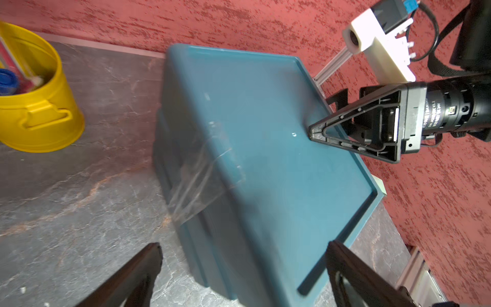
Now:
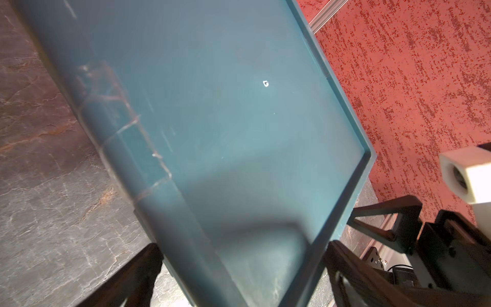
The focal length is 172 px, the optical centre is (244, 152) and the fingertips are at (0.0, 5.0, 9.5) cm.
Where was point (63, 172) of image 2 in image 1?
[138, 199]
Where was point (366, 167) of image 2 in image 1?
[372, 202]
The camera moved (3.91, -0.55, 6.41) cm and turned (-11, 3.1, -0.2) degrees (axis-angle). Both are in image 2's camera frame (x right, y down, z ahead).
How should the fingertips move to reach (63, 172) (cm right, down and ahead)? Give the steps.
Match in image 1: (138, 199)
Lens distortion: small
With the camera's turn undone = (138, 199) rotated by (11, -3.1, 0.2) degrees = (128, 166)
Shift in x = 128 - 63 = 65 px
Pixels from centre = 128 - 244 = -116 px
Depth = (focal length · move right - pixels from centre · move ahead) / shift = (172 · 3.91 - (-116) · 6.41) / 65 = (672.52 - (-743.56)) / 65 = 1416.08 / 65 = 21.8 cm
Right of the camera = (x - centre x) · depth / focal length = (63 - 244) · 21.8 / 172 = -22.9 cm
Down from the camera = (y - centre y) · depth / focal length = (172 - 152) · 21.8 / 172 = 2.5 cm
From the fingertips = (right, down, depth) - fingertips = (-22.9, 2.5, 21.8) - (0.0, 5.0, 9.5) = (-22.9, -2.5, 12.3) cm
Between the fingers? no
